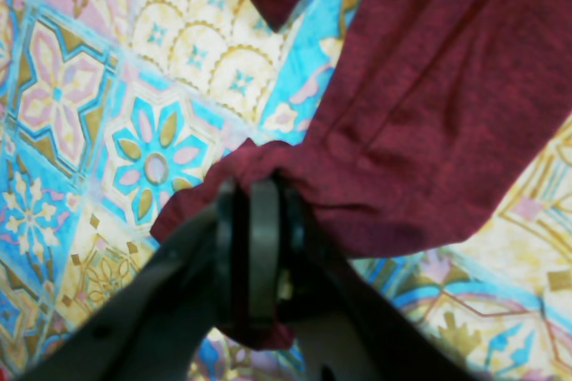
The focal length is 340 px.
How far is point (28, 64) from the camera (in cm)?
22.2
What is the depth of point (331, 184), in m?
0.131
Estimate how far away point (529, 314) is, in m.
0.124
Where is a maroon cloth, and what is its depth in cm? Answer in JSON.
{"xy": [467, 72], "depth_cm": 12.3}
